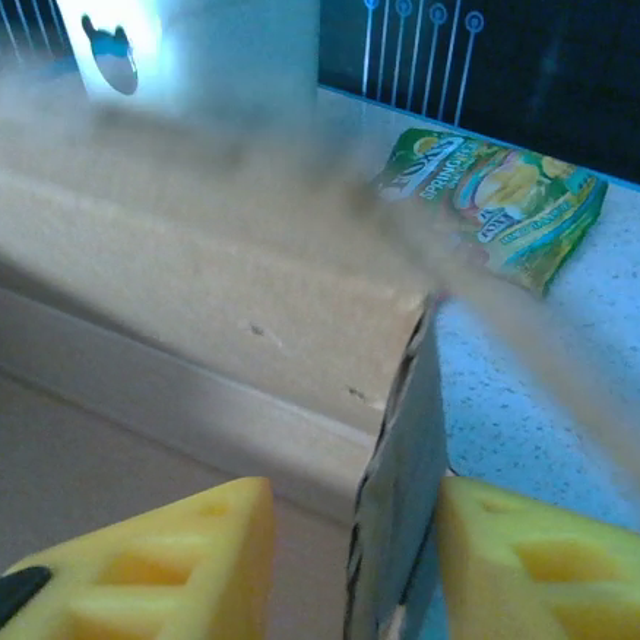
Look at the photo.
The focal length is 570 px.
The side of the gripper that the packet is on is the right.
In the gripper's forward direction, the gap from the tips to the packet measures 290 mm.
